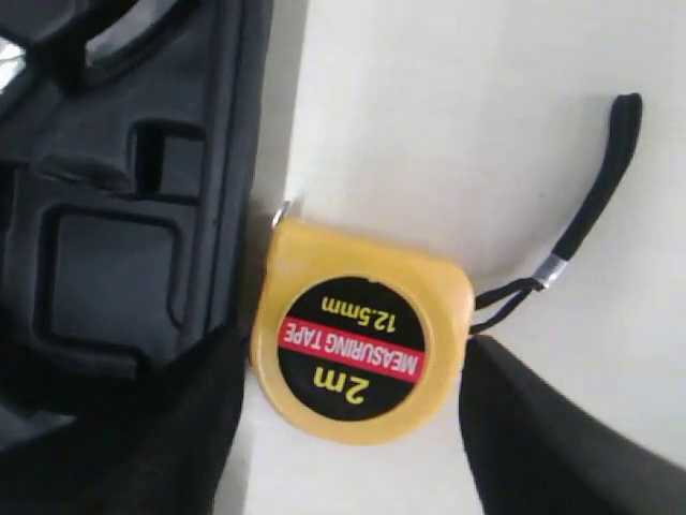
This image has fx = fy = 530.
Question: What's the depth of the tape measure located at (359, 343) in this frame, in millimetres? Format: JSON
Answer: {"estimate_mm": 140}

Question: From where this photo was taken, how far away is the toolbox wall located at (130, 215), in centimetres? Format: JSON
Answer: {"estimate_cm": 14.9}

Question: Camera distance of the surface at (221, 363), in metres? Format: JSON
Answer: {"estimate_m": 0.099}

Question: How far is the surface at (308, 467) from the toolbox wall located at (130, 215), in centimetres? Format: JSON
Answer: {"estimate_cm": 9.3}

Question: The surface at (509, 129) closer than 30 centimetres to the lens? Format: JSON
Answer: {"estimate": true}

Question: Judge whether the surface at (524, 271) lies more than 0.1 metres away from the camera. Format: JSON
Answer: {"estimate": true}

